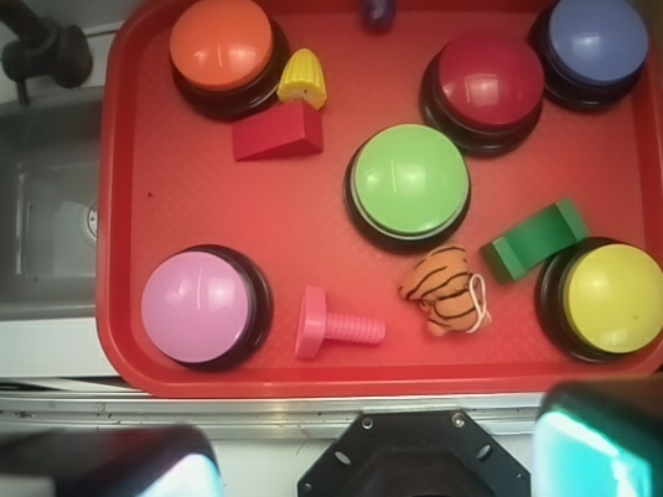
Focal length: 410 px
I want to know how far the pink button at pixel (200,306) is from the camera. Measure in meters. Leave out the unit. 0.246
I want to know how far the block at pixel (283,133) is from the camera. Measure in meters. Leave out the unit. 0.268
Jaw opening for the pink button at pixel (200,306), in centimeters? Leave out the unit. 7.0
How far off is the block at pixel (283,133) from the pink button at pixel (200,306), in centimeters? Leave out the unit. 12.5
